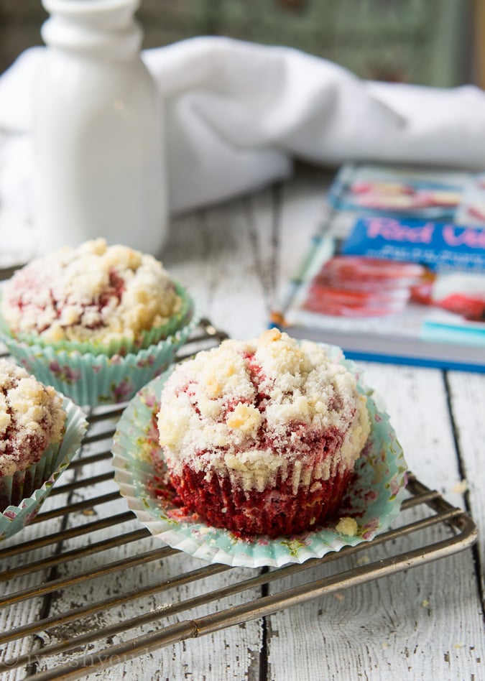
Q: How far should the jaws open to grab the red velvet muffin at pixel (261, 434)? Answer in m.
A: approximately 0.073 meters
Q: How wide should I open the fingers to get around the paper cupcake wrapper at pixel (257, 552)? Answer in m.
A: approximately 0.104 meters
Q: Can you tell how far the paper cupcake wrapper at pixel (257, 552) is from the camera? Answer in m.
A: approximately 0.447 meters
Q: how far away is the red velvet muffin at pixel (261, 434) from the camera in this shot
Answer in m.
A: approximately 0.449 meters
